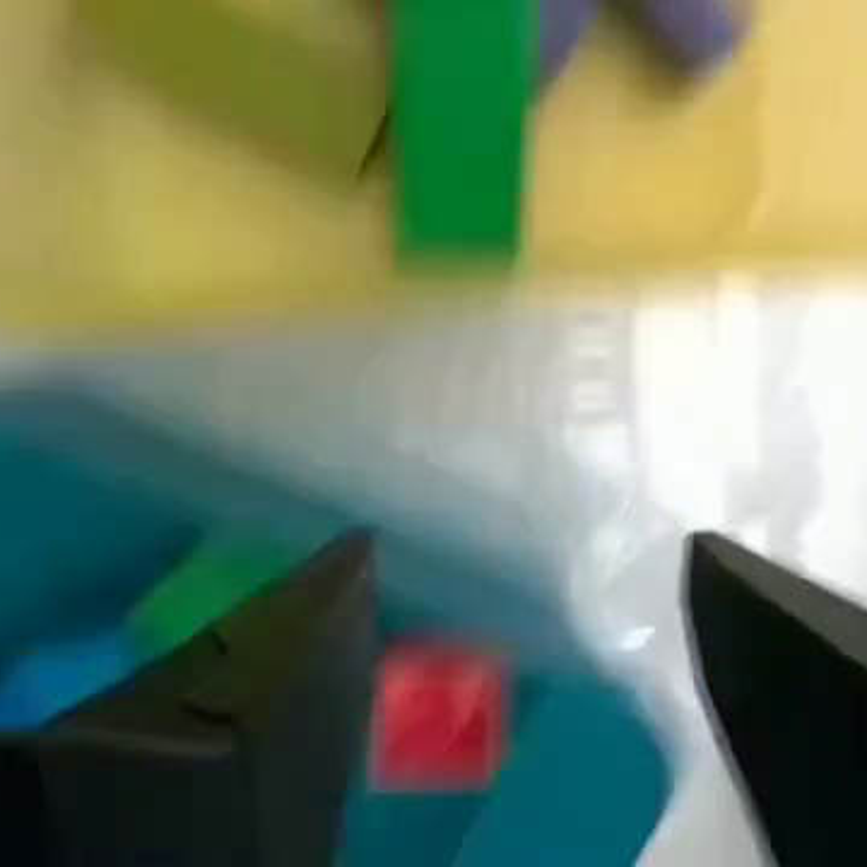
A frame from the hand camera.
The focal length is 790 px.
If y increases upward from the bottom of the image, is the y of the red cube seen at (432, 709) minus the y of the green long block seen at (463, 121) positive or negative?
Negative
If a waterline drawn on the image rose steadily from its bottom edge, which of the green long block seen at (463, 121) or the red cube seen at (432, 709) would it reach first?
The red cube
